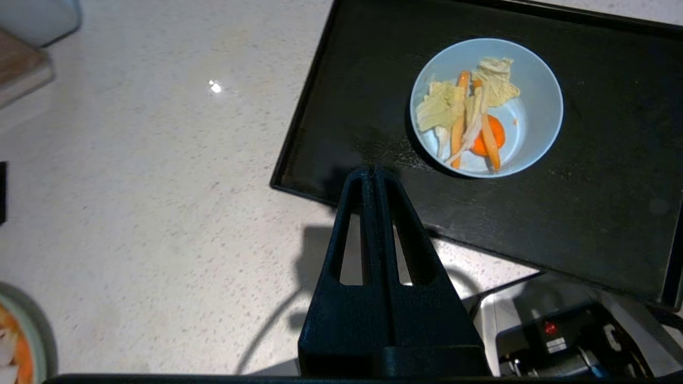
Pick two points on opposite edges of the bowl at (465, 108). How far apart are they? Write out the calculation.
Actual size ≈ 12.3 cm
Endpoints: (410, 108), (563, 108)
Size in pixels = 563 - 410 = 153 px
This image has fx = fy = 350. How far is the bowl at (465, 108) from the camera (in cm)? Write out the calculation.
Depth = focal length × actual size / size in pixels = 350 × 12.3 / 153 = 28.1 cm
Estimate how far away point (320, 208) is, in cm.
36.2
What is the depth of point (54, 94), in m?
0.429
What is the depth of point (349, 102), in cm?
37.2
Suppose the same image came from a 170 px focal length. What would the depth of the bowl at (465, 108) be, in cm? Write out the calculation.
Depth = focal length × actual size / size in pixels = 170 × 12.3 / 153 = 13.7 cm
